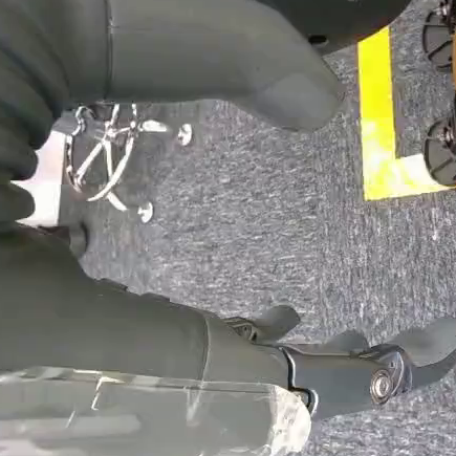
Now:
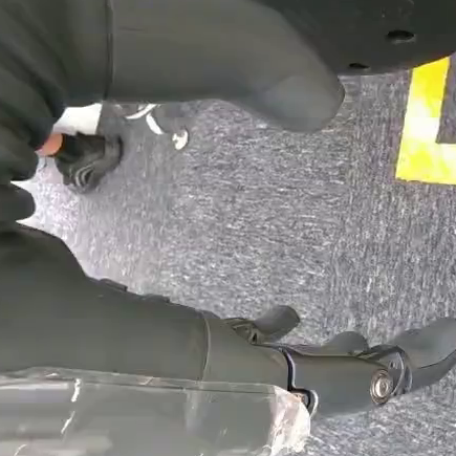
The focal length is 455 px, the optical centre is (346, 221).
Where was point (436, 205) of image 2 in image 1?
[410, 217]
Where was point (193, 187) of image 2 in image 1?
[166, 255]
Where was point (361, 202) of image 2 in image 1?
[336, 231]
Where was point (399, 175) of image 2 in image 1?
[368, 197]
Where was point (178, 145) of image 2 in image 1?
[145, 218]
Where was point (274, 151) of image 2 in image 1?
[241, 202]
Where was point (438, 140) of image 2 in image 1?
[398, 156]
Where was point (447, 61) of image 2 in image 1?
[390, 82]
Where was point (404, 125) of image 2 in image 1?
[362, 149]
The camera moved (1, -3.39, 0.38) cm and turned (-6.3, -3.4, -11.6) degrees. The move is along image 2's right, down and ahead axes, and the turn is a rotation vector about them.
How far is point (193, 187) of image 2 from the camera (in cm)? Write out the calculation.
In image 1: (166, 255)
Lens distortion: small
Corrected for the turn = (166, 255) rotated by (6.3, 3.4, 11.6) degrees = (198, 172)
Disparity in y = 172 - 187 = -15 px
Pixels from centre = 172 - 221 = -49 px
Depth = (focal length * move down - pixels from centre * move ahead) / disparity = (455 * (-3.39) - (-49) * 0.38) / (-15) = (-1542.45 - (-18.62)) / (-15) = -1523.83 / (-15) = 101.6 cm
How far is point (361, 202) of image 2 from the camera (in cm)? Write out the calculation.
In image 1: (336, 231)
Lens distortion: small
Corrected for the turn = (336, 231) rotated by (6.3, 3.4, 11.6) degrees = (366, 182)
Disparity in y = 182 - 202 = -20 px
Pixels from centre = 182 - 221 = -39 px
Depth = (focal length * move down - pixels from centre * move ahead) / disparity = (455 * (-3.39) - (-39) * 0.38) / (-20) = (-1542.45 - (-14.82)) / (-20) = -1527.63 / (-20) = 76.4 cm
